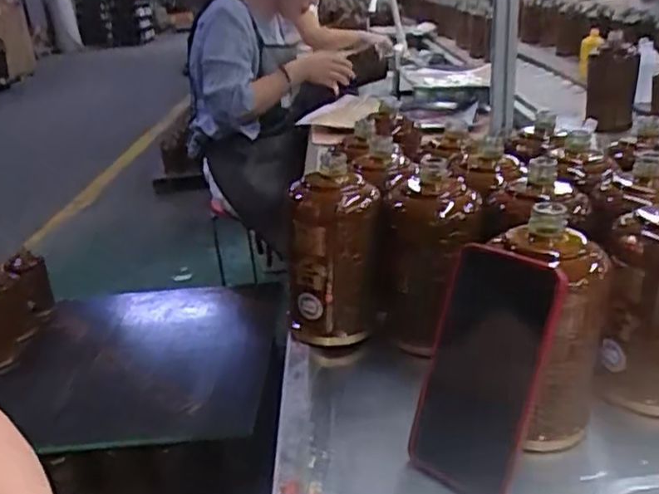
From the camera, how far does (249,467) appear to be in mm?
1151

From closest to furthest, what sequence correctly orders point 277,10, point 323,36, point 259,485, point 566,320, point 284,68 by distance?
point 566,320
point 259,485
point 284,68
point 277,10
point 323,36

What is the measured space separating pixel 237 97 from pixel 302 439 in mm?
1140

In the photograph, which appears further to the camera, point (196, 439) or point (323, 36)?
point (323, 36)

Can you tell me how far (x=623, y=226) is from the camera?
0.537 meters

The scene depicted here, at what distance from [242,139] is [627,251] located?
124.6cm

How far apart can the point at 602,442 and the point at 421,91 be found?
1.265m

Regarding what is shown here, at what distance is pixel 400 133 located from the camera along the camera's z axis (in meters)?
0.893

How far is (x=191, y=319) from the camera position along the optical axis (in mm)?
1644

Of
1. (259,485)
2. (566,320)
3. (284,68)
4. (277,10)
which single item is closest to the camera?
(566,320)

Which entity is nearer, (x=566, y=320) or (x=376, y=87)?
(x=566, y=320)

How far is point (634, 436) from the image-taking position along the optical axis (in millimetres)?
507

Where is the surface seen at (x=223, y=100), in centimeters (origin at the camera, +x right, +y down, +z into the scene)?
(-25.2, -34.8, 154.6)

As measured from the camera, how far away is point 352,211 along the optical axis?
59.8cm

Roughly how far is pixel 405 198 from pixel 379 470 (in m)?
0.245

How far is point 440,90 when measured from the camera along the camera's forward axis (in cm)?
159.8

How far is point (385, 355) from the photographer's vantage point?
63.8 centimetres

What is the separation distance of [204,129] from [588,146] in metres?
1.177

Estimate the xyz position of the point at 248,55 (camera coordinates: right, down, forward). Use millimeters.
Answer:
(-195, -459, 1561)

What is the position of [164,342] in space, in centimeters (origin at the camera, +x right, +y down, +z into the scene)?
(-41.2, 23.8, 162.5)

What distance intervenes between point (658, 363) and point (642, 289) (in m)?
0.074

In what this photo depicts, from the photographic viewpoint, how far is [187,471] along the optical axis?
1.203 metres

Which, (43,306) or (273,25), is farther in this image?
(273,25)
